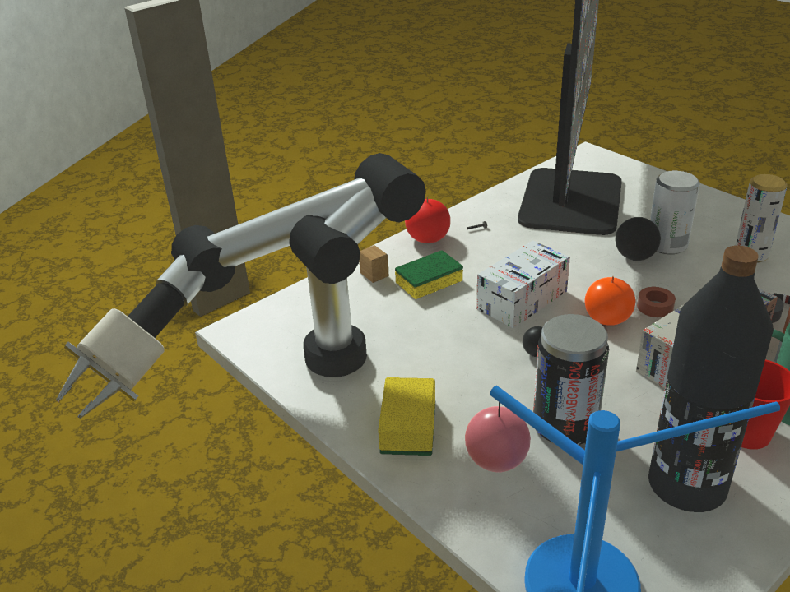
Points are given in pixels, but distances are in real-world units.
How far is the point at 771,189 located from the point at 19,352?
7.128ft

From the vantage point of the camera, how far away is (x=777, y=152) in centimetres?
342.4

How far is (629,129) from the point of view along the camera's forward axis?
3670mm

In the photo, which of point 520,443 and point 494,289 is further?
point 494,289

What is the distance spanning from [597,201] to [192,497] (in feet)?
3.979

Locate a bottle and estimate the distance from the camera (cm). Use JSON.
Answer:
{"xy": [711, 385], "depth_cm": 81.6}

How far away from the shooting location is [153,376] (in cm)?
241.1

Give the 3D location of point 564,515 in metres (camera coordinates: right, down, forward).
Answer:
(0.189, 0.244, 0.923)

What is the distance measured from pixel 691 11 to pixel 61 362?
13.886 ft

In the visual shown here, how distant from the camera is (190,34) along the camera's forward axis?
87.37 inches

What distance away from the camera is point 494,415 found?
830 mm

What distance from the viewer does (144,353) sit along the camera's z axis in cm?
101.6

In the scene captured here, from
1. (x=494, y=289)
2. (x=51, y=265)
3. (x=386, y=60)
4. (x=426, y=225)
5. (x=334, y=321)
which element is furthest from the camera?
(x=386, y=60)

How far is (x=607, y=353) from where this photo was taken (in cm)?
94.9

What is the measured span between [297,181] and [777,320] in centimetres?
245.3

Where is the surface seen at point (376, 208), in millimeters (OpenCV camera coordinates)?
(-23, -110, 1041)

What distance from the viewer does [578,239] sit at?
1398mm

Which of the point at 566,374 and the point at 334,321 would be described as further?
the point at 334,321

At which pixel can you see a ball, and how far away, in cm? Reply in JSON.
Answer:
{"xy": [638, 238], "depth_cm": 129.2}
